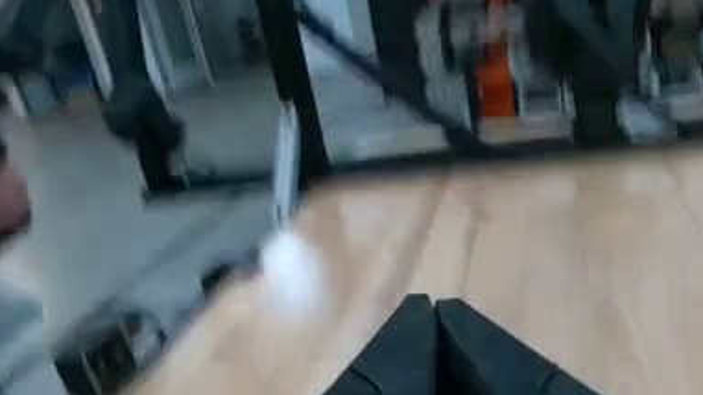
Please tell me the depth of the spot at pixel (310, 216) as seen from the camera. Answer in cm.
70.0
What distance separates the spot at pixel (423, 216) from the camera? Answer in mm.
632
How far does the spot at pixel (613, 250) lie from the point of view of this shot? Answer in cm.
48.3
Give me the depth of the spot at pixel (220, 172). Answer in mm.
863
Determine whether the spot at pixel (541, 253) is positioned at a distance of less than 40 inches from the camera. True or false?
True
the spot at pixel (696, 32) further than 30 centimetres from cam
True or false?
True
